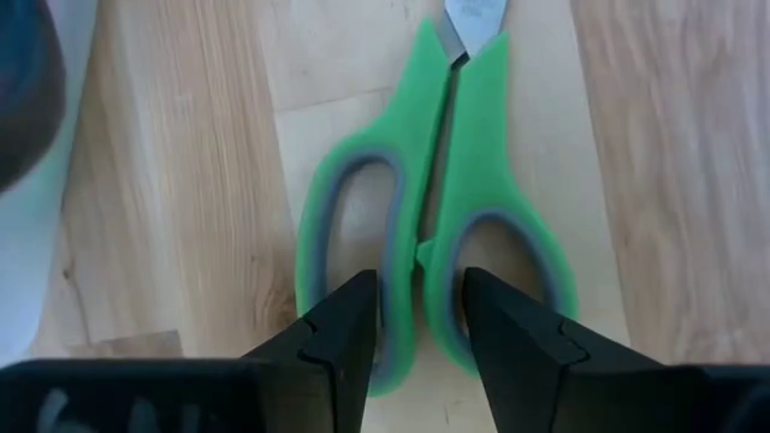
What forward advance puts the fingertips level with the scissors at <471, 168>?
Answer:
0.2 in
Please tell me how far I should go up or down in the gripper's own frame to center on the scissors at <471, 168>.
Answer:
Up by 1.3 in
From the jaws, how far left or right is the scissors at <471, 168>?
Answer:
Right by 0.5 in
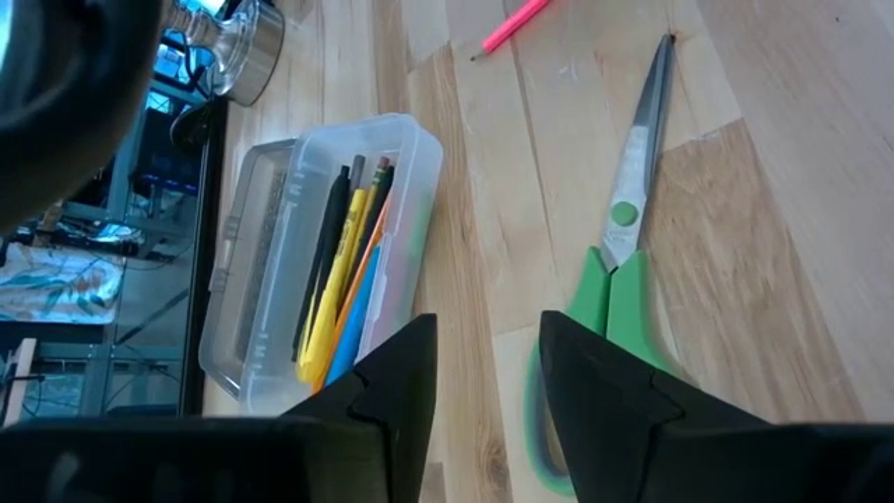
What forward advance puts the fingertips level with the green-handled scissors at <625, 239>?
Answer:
3.3 in
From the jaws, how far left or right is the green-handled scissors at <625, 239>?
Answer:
Right by 2.5 in
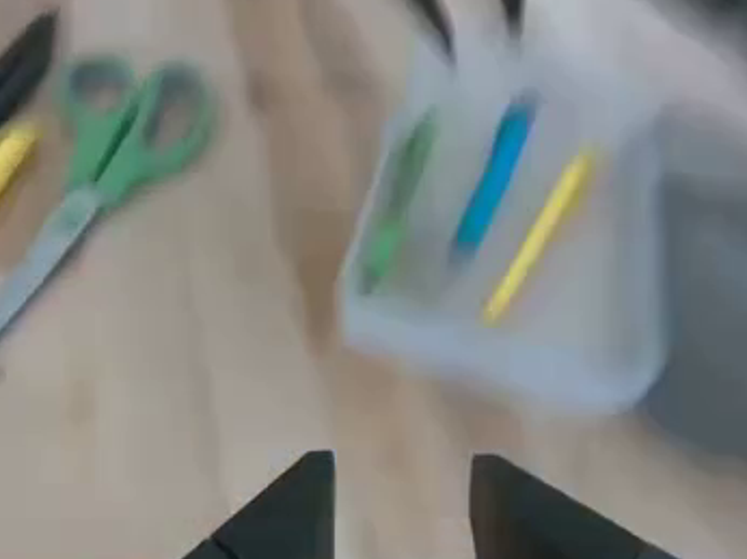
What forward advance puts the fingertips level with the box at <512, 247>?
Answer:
9.8 in
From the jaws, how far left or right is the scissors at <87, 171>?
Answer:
Left by 4.9 in
